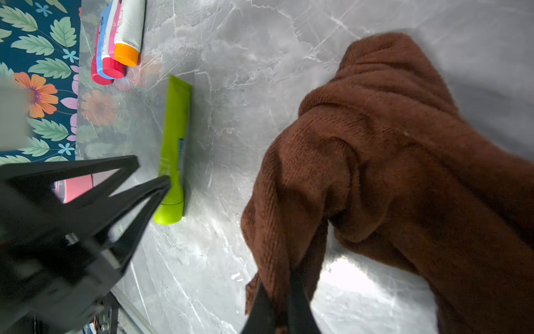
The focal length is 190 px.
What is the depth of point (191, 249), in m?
0.22
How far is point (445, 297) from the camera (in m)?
0.09
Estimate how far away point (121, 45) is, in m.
0.28
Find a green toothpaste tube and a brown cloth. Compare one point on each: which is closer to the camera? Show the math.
Green toothpaste tube: at (175, 139), depth ≈ 20.4 cm
Brown cloth: at (390, 174), depth ≈ 9.5 cm
Depths: 9.5 < 20.4
Closer to the camera: brown cloth
